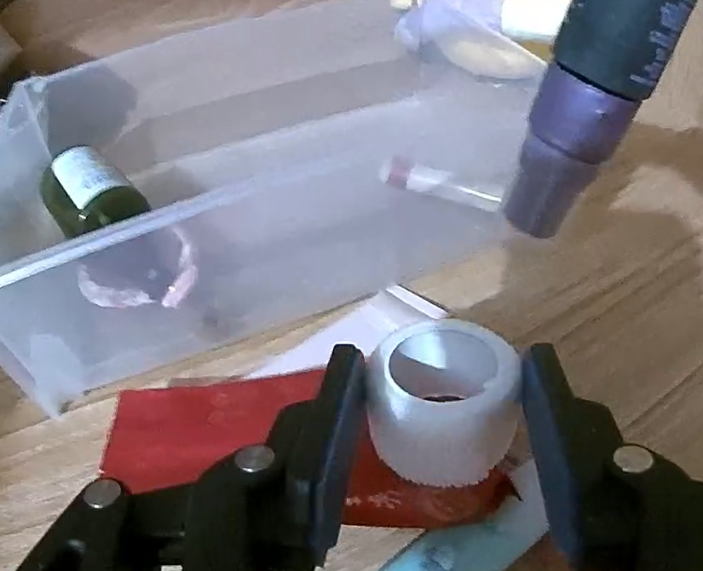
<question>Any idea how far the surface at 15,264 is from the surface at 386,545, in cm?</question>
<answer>14.7 centimeters</answer>
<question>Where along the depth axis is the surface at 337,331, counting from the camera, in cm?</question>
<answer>20.7 centimeters</answer>
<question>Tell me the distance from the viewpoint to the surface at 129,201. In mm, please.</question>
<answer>214 millimeters</answer>
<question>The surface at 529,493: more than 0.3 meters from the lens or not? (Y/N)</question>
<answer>N</answer>
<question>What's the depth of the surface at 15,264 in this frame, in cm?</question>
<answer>14.4 centimeters</answer>
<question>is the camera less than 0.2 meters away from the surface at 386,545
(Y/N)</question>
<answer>Y</answer>
